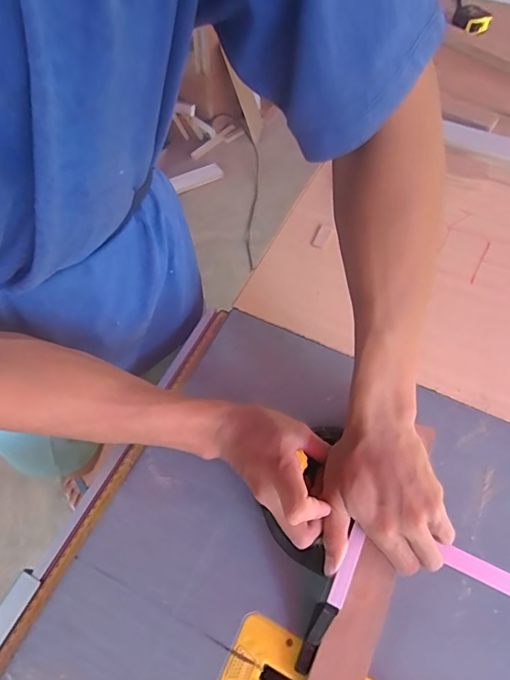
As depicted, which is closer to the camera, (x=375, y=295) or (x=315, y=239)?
(x=375, y=295)

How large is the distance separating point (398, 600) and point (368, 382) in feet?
0.71

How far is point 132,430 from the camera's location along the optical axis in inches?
15.91

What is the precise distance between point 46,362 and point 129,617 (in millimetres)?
239

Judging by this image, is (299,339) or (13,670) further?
(299,339)

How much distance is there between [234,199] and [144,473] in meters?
1.50

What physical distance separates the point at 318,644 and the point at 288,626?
31mm

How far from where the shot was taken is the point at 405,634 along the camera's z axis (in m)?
0.40

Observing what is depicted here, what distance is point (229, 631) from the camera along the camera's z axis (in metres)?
0.40

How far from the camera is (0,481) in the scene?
1.17 m

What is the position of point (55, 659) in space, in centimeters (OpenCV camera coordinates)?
(-17.2, 27.6, 38.3)

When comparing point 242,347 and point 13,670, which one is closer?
point 13,670

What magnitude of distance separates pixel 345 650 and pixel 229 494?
165 millimetres

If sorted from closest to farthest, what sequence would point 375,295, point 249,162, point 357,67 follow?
point 357,67, point 375,295, point 249,162

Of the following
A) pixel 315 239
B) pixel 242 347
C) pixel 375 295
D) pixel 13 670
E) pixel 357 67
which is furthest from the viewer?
pixel 315 239

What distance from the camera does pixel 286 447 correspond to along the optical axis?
39.1cm

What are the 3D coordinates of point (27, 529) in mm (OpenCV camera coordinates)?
(-595, 495, 1162)

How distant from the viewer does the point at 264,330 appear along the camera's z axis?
0.56 m

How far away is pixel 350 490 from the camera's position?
1.225 ft

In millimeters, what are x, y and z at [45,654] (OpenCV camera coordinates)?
(-181, 272, 385)

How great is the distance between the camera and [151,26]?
22.9 cm

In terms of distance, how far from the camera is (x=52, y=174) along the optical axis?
0.798ft

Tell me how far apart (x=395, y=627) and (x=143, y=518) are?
10.07 inches
